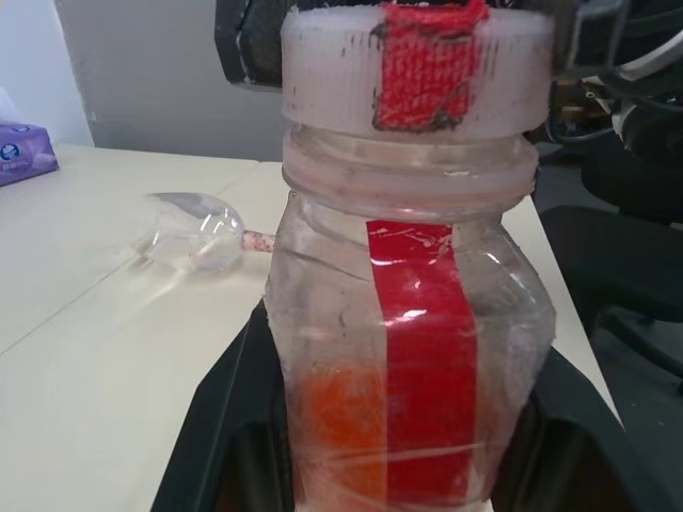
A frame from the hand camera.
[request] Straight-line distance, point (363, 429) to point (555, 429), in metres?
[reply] Roughly 0.027 m
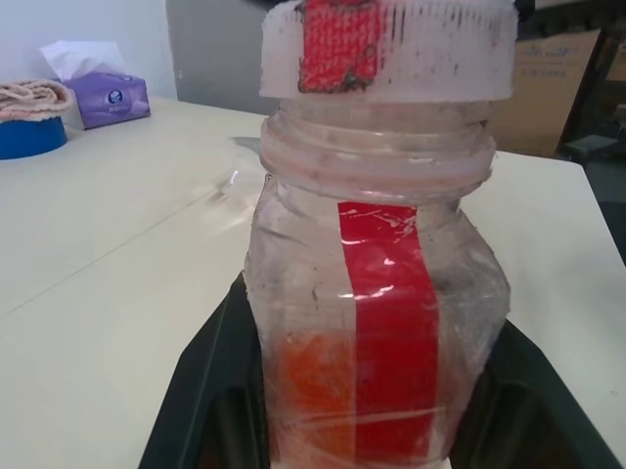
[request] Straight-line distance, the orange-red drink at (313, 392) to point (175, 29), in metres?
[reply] Roughly 0.926 m
